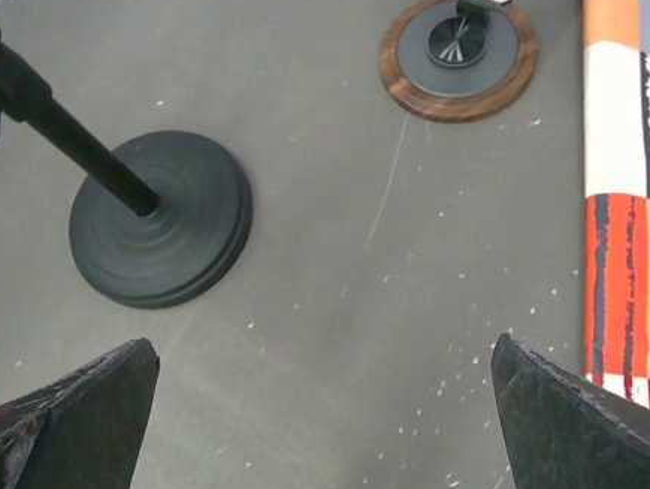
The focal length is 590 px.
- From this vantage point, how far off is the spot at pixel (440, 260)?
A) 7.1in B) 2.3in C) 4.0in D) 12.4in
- D
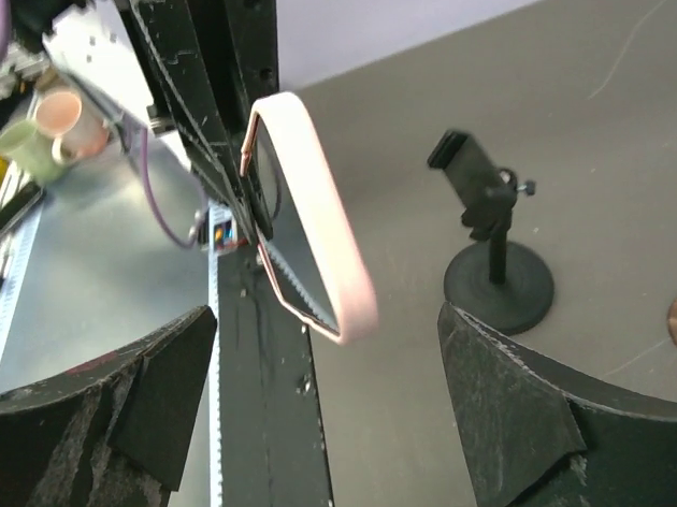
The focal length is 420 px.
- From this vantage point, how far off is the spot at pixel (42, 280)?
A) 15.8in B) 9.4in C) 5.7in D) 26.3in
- D
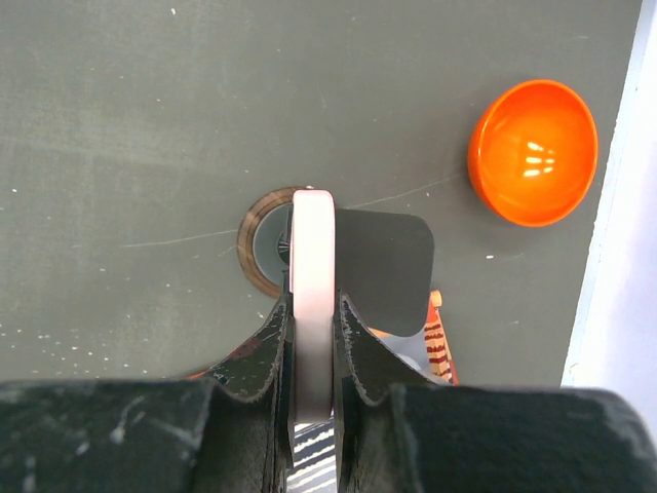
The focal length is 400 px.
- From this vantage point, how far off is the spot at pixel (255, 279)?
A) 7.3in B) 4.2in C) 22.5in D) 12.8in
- D
